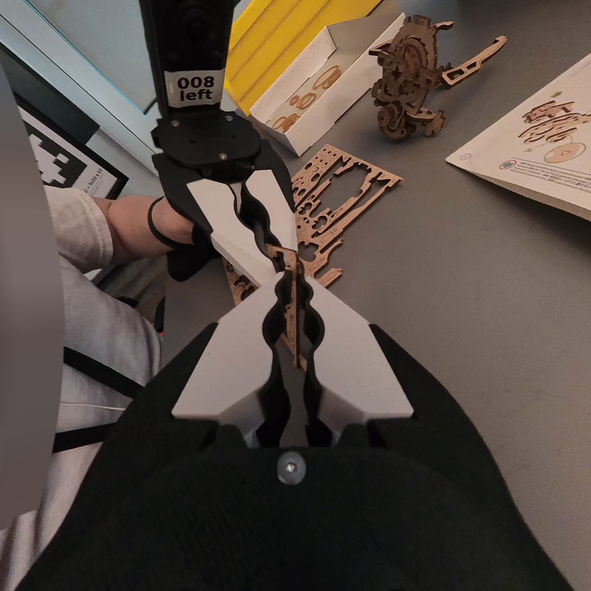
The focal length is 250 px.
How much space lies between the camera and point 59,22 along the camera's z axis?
5.774 feet

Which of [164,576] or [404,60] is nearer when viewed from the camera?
[164,576]

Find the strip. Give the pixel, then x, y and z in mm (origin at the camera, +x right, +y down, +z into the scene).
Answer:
(292, 316), at (-2, 13, 155)

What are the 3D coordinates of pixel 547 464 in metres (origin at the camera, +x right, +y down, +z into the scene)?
(0.098, 0.065, 0.096)

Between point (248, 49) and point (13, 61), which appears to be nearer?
point (248, 49)

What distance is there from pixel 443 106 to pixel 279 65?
311 millimetres

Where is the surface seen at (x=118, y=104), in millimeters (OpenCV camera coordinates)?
(-1482, -1592, 2070)

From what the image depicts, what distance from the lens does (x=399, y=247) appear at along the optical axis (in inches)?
6.94

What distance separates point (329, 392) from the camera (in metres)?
0.069

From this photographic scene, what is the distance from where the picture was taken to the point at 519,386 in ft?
0.361

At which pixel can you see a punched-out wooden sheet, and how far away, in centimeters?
[335,204], 23.5 centimeters

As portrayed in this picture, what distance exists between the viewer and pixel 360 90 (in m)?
0.289

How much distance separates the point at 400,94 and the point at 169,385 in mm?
247

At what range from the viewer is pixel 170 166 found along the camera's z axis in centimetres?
16.9

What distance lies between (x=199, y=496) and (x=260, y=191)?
0.173m

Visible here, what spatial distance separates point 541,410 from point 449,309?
57mm

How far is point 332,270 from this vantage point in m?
0.197

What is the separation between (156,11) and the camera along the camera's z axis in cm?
12.0

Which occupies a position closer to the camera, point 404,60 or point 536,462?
point 536,462

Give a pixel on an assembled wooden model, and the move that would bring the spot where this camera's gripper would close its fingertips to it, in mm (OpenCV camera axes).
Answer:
(406, 86), offset (85, -145, 34)
